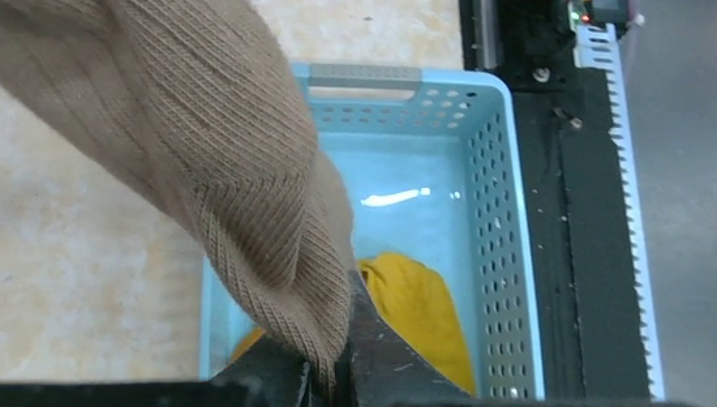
Q1. Which is the far one, the spot at <576, 391> or the spot at <619, 38>?
A1. spot at <619, 38>

Q2. Which is the far one, the spot at <509, 287> or the spot at <455, 208>?
A2. spot at <455, 208>

Q3. Which is the far one, the spot at <290, 356> or the spot at <428, 125>?
A3. spot at <428, 125>

Q4. How far is the spot at <653, 266> from me, looking through this camera? Measure in centimetres. Number only.
A4. 47.6

